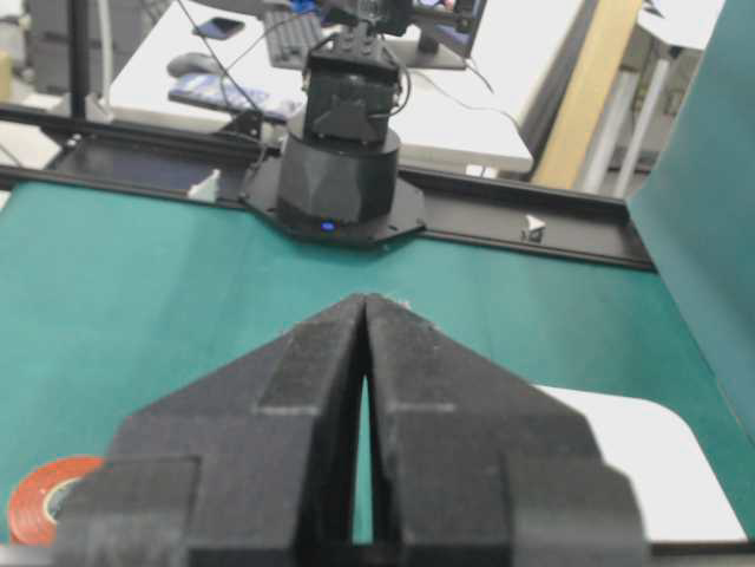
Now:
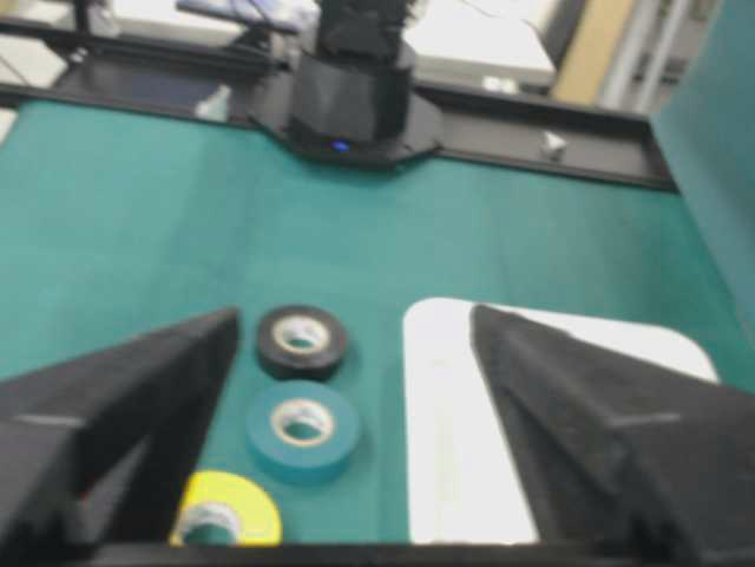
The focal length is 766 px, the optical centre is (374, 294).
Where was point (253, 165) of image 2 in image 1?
[242, 244]
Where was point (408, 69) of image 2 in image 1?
[394, 153]
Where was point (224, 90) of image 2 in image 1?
[215, 173]
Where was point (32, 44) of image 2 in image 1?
[28, 129]
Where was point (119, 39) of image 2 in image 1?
[113, 125]
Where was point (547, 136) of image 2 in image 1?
[528, 219]
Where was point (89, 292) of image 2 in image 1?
[77, 365]
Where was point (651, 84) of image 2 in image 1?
[626, 172]
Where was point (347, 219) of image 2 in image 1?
[334, 295]
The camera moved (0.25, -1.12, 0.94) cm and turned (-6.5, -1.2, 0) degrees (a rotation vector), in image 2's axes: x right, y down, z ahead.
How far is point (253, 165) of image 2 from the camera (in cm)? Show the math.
Same point in image 1: (242, 244)
Lens distortion: small
Without the rotation = (242, 244) rotated by (6.5, 1.2, 0) degrees = (257, 156)
Parallax in y = 156 - 165 = -9 px, too small to triangulate
Depth ~ 73.0 cm
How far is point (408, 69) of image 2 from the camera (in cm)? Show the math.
Same point in image 1: (394, 153)
Lens distortion: small
Without the rotation = (394, 153) rotated by (6.5, 1.2, 0) degrees = (411, 61)
Parallax in y = 61 - 69 = -8 px, too small to triangulate
Depth ~ 75.9 cm
